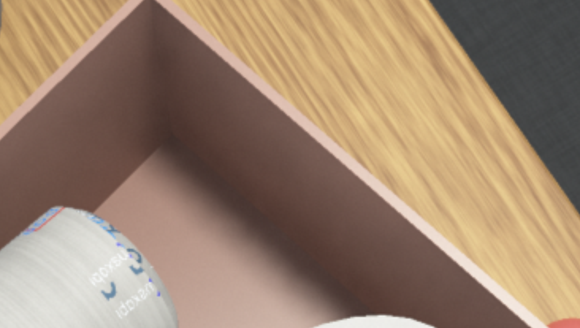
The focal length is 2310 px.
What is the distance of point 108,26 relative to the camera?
941mm

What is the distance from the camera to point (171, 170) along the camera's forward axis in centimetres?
109.7

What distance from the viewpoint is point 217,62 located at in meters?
0.946

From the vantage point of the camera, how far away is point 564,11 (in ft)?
6.420

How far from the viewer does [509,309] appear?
902 mm
